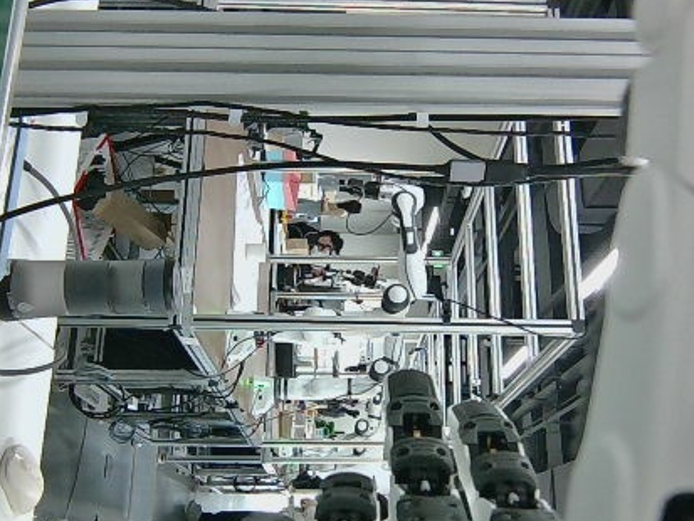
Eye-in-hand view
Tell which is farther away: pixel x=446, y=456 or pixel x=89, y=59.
pixel x=89, y=59

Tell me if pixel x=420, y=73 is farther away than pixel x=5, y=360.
no

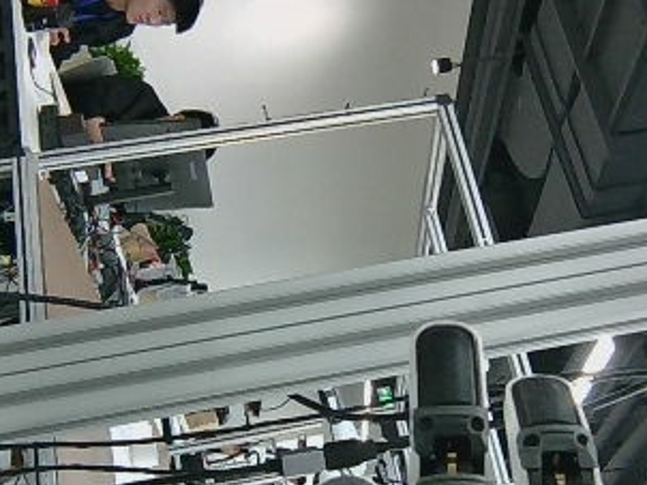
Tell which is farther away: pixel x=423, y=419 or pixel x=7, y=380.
pixel x=7, y=380

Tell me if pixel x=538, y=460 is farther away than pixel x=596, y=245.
no

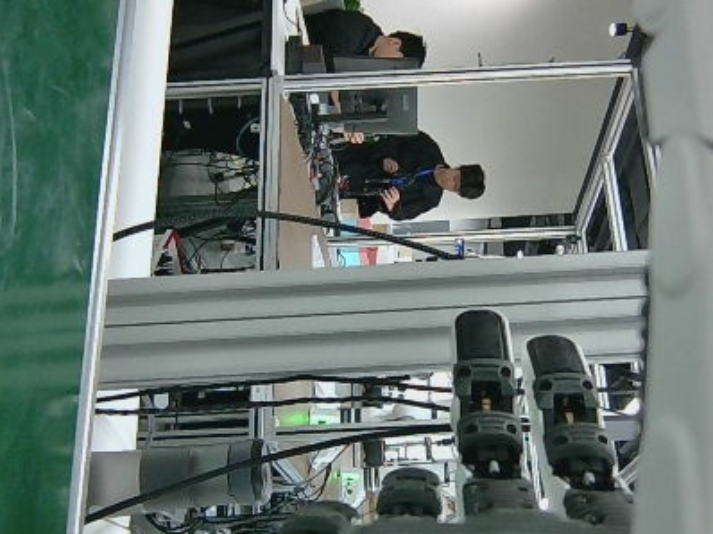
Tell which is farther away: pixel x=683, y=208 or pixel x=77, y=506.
pixel x=77, y=506

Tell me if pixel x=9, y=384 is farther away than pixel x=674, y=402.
yes

